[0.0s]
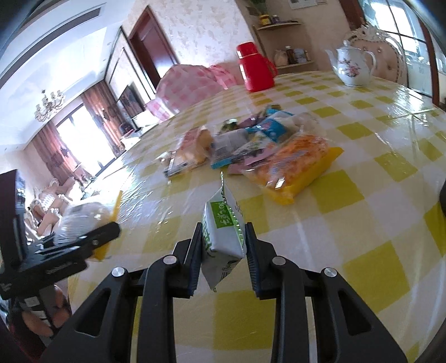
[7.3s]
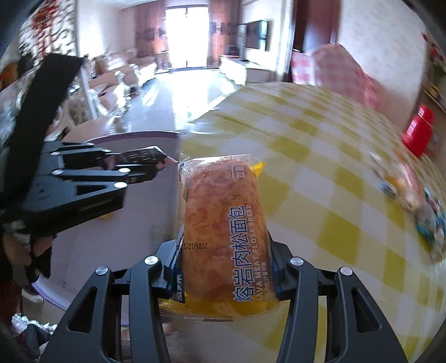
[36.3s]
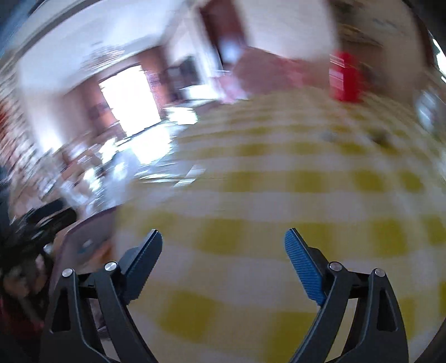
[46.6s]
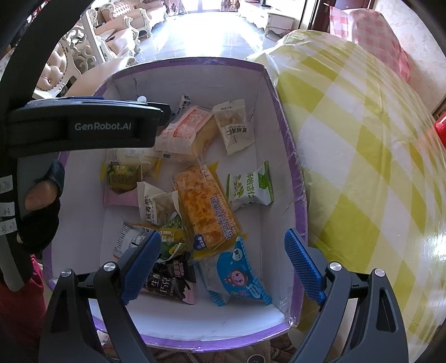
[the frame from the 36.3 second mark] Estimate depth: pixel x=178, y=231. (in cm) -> 25.0 cm
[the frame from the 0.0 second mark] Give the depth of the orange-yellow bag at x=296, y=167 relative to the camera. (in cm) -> 16.5 cm
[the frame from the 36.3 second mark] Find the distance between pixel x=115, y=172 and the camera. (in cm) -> 283.6 cm
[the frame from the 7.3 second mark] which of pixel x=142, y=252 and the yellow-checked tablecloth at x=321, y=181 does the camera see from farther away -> the yellow-checked tablecloth at x=321, y=181
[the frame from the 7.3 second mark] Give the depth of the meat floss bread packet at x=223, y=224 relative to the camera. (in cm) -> 9.1 cm
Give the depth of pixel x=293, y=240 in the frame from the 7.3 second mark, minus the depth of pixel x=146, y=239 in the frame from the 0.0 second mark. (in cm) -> -6.6 cm
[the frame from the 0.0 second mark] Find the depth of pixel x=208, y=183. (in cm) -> 26.9 cm
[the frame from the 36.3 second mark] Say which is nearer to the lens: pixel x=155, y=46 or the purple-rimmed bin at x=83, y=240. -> the purple-rimmed bin at x=83, y=240
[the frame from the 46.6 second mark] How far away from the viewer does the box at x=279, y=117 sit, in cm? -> 17.0 cm
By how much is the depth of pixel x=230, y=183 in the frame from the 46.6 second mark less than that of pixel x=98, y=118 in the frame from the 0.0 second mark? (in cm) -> 360.4 cm
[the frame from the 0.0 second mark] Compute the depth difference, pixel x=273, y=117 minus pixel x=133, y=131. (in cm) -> -360.1 cm
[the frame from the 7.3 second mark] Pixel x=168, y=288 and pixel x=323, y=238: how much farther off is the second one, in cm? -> 9.5 cm
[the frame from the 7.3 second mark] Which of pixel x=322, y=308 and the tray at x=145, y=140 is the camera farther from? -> the tray at x=145, y=140
